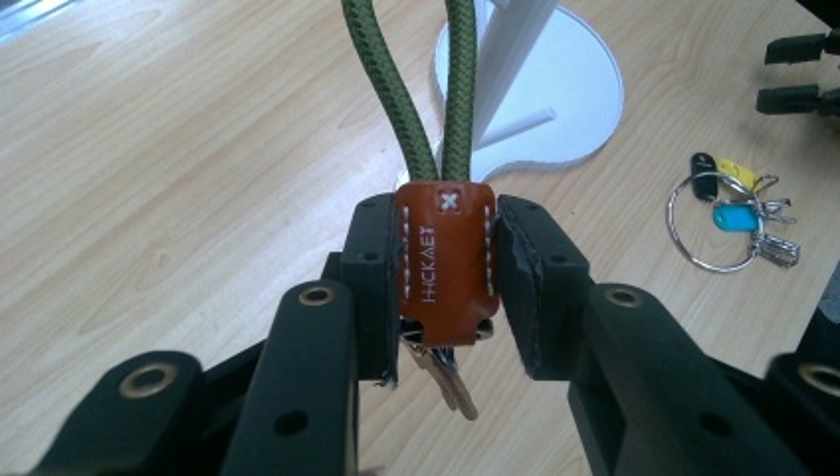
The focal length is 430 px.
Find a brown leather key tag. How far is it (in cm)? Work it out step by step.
Pixel: (444, 209)
Edges: (443, 181), (450, 345)
Span in pixels = √((450 - 443)² + (345 - 181)²) = 164 px
Physical span ≈ 4.1 cm
Depth = focal length · physical span / span in pixels = 430 · 4.1 / 164 = 10.7 cm
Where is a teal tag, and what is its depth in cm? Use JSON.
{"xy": [734, 215], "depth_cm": 36.8}
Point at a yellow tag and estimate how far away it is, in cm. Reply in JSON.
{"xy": [734, 169], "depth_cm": 37.6}
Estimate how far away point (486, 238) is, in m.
0.11
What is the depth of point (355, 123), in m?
0.34
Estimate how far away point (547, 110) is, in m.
0.24
